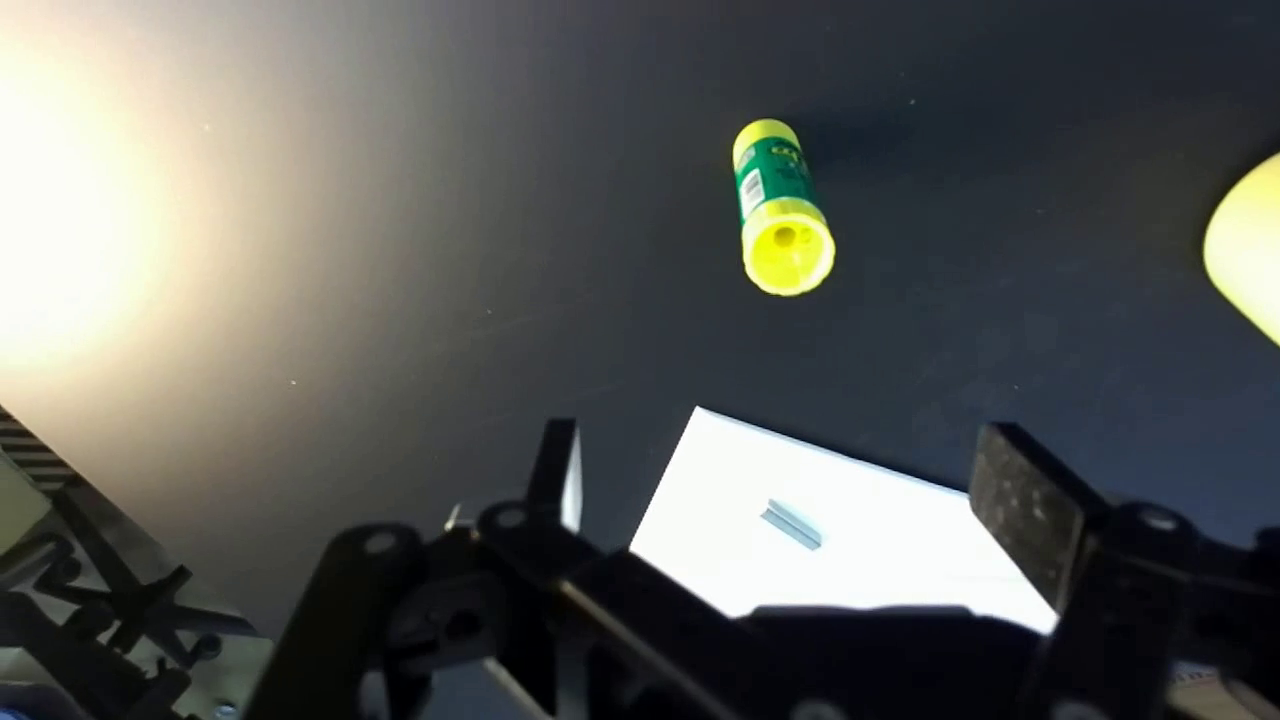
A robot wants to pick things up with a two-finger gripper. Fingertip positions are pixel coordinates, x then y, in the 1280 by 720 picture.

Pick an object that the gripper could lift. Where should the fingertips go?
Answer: [[713, 237], [853, 205]]

